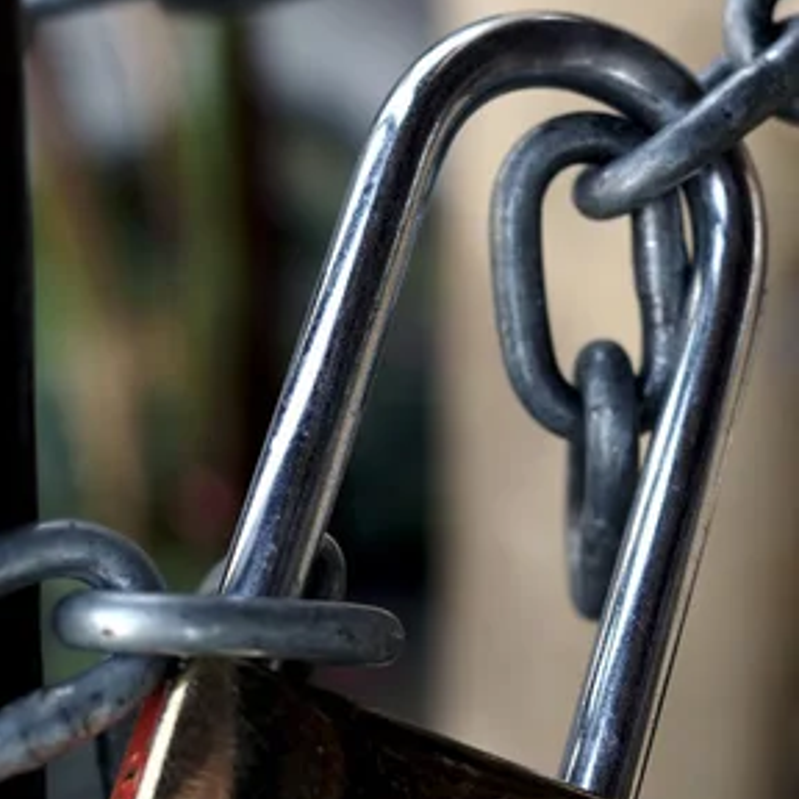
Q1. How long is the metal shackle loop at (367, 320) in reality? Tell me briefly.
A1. It's 6.3 cm long.

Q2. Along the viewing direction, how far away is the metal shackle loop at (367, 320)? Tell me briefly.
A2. It's roughly 20.9 cm from the lens.

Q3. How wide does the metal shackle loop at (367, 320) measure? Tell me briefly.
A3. Looks like 3.8 cm.

